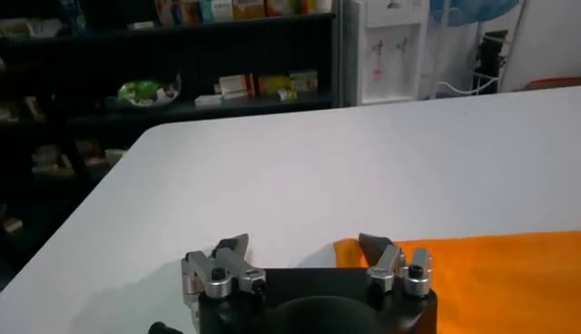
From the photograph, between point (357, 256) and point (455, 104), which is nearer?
point (357, 256)

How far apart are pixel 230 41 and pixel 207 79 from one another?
0.811 ft

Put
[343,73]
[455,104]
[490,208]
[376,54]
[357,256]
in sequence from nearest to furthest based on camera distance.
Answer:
[357,256], [490,208], [455,104], [376,54], [343,73]

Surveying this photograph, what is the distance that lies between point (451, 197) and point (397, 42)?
121.1 cm

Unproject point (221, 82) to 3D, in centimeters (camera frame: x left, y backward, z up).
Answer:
(37.5, -156.7, 46.1)

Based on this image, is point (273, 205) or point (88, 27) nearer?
point (273, 205)

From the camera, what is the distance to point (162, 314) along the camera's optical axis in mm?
191

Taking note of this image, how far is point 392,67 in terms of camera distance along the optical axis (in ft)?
4.445

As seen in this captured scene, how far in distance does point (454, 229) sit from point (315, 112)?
27.2 centimetres

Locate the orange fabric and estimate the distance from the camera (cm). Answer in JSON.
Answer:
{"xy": [490, 273], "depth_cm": 19.5}

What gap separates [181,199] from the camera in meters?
0.297

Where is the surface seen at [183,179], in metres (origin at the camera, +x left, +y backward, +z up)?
(0.120, -0.328, -0.010)

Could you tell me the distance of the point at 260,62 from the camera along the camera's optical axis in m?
1.624

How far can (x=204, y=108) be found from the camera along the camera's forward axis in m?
1.497

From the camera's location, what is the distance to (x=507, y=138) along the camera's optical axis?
34.2 cm

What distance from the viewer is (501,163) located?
300 millimetres

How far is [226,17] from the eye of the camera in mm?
1424

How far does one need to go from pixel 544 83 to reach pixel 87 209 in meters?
2.329
